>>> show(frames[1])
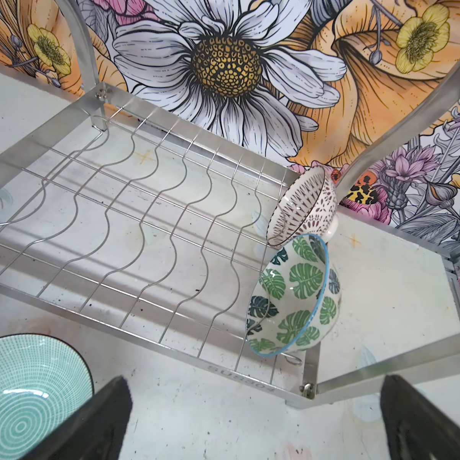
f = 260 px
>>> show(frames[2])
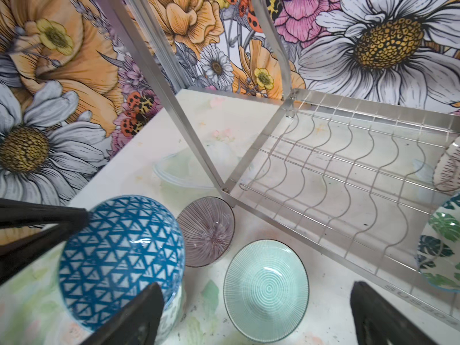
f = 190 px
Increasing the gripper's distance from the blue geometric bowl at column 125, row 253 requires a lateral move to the right.
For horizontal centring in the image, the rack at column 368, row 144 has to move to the left.
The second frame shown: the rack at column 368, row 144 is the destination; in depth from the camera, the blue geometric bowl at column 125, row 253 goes farther
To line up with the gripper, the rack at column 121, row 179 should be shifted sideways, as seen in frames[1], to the right.
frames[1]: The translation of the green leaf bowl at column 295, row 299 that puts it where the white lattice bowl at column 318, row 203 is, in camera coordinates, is 2.2 cm right, 10.2 cm up and 2.0 cm back.
